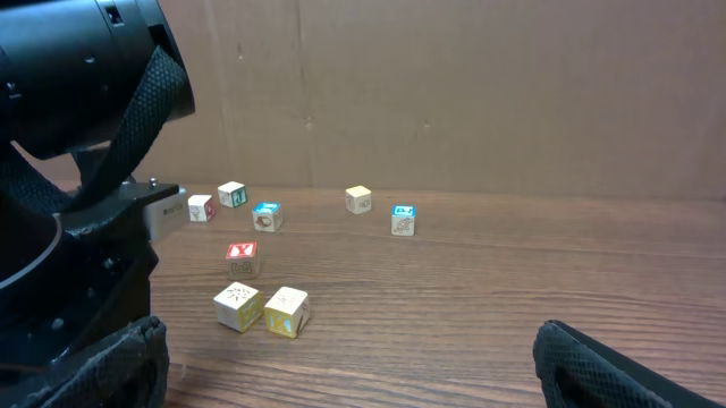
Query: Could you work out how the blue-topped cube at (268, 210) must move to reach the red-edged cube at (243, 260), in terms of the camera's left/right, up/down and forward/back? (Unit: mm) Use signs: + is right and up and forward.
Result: -3, -53, -100
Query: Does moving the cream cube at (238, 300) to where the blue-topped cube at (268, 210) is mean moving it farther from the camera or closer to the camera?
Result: farther
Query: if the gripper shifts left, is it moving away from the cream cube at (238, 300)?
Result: No
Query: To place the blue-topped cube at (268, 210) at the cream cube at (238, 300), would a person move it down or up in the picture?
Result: down
